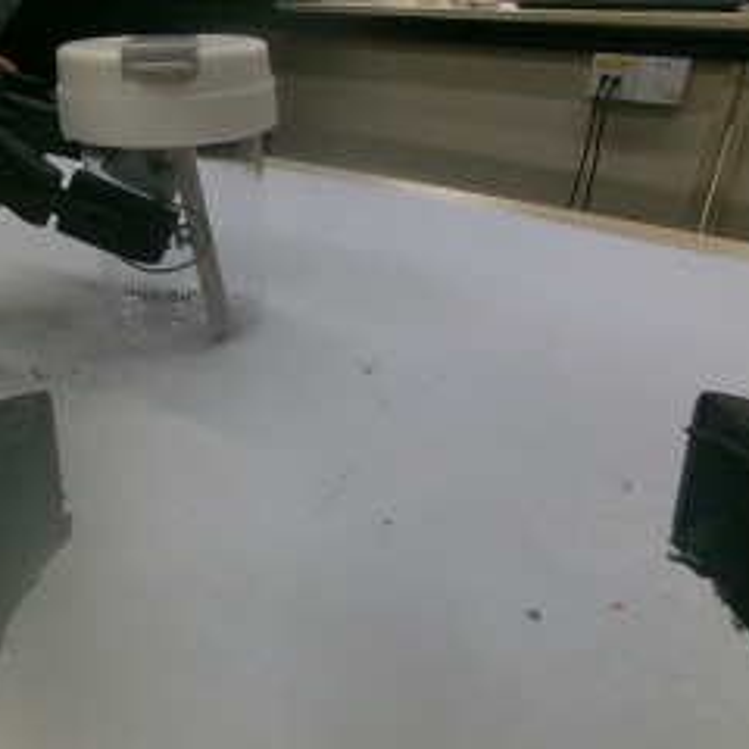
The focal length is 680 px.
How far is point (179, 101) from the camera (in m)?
0.226
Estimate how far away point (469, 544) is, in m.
0.190
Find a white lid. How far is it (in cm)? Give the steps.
Pixel: (154, 92)
Edges: (57, 95), (272, 89)
Size in pixels = √((272 − 57)² + (95 − 89)²) = 215 px
Real size ≈ 7.6 cm
Distance = focal length × real size ÷ size in pixels = 680 × 7.6 ÷ 215 = 24.0 cm
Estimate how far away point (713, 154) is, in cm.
130.3
